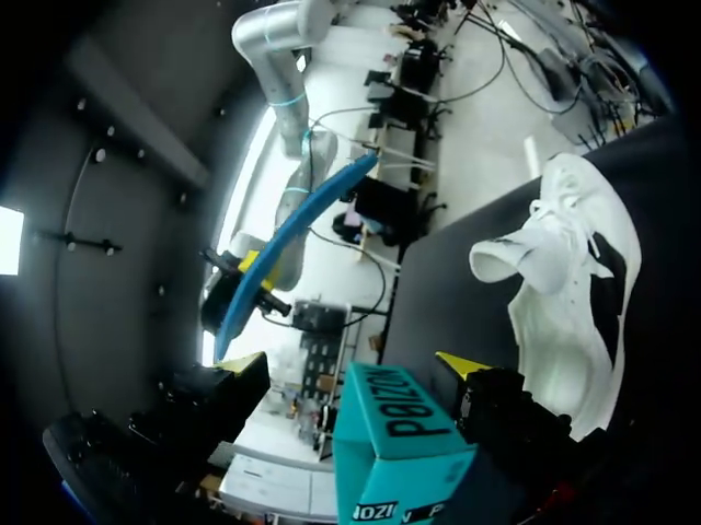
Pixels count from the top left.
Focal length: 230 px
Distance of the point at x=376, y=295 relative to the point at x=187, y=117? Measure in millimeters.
3603 millimeters.

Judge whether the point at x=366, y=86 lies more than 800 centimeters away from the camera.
No.

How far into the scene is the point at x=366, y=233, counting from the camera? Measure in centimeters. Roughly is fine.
264 centimeters.

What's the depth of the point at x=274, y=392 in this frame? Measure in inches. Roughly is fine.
118 inches.

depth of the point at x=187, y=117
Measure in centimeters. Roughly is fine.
195 centimeters.

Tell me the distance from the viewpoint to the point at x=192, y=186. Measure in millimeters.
2414 millimeters.

